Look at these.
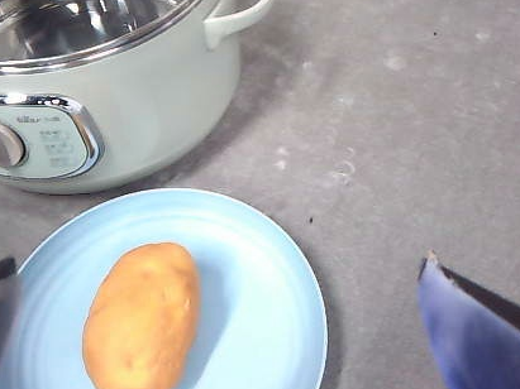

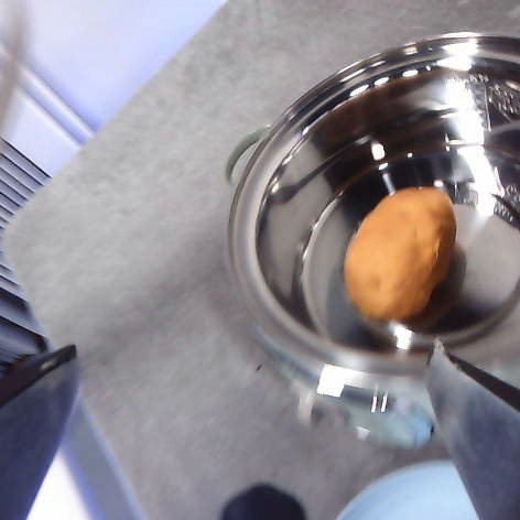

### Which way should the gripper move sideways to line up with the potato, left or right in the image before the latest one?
left

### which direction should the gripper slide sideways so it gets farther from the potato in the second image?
left

